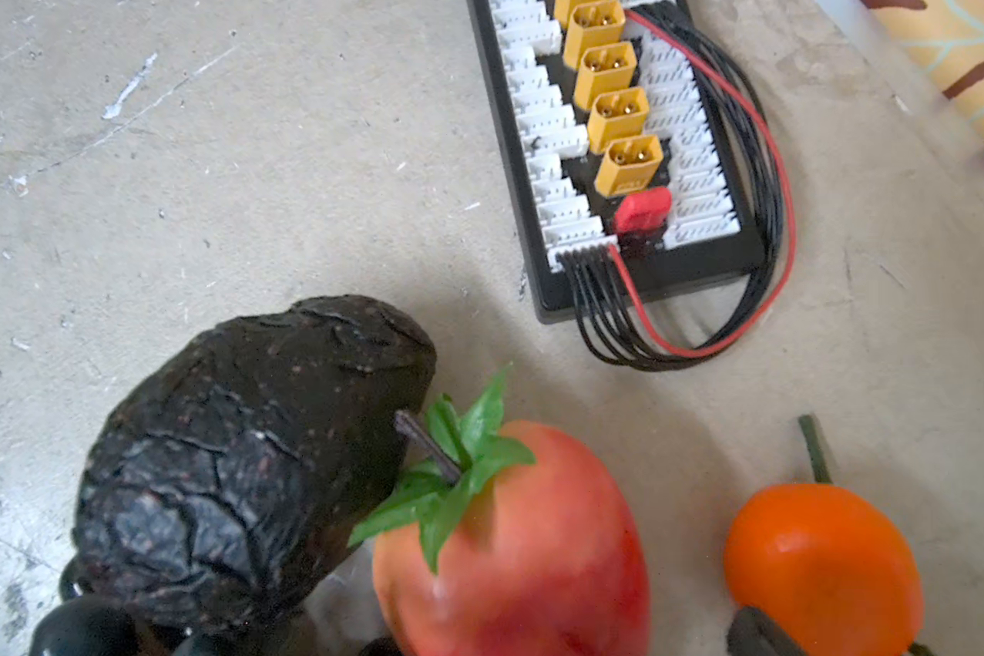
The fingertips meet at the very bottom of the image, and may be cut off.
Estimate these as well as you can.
Whether the dark purple fruit seen at (82, 651) is to the gripper's right. Yes or no?
No.
The dark purple fruit seen at (82, 651): how far above or below the gripper axis, as the wrist camera sees it in mm? Just the number. Count down as positive.
+18
